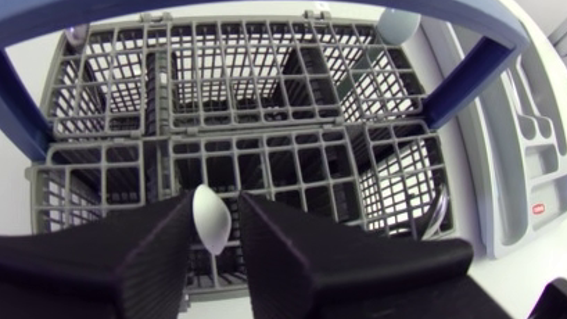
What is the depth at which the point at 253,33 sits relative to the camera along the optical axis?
0.175 meters

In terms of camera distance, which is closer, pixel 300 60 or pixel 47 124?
pixel 47 124

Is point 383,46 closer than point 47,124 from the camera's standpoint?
No

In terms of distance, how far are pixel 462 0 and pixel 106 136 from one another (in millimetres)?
147

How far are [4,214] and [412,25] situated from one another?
34.9 cm

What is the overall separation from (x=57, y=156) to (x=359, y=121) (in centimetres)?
15.3

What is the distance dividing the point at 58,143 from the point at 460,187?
1.223 feet

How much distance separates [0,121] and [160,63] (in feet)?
0.288

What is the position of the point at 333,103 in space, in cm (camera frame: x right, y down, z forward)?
(2.7, -2.9, 16.6)

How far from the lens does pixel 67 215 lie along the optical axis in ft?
0.372

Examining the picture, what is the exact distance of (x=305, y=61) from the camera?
0.180m

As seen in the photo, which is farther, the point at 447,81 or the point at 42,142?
the point at 447,81

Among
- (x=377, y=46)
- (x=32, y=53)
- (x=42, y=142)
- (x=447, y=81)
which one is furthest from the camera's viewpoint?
(x=32, y=53)

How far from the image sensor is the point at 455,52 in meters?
0.323

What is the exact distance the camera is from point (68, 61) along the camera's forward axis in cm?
13.5

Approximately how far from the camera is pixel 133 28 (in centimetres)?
14.9

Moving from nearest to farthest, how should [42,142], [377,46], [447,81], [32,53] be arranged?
1. [42,142]
2. [447,81]
3. [377,46]
4. [32,53]

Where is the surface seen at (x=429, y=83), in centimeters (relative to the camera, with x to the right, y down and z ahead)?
(18.7, -8.6, 35.9)

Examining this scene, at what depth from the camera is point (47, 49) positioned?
9.64 inches

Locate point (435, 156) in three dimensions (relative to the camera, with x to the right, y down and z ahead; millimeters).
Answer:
(92, 1, 174)

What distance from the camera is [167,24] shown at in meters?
0.152

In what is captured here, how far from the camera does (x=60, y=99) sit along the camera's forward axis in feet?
0.427

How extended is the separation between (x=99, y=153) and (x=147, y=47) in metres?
0.063
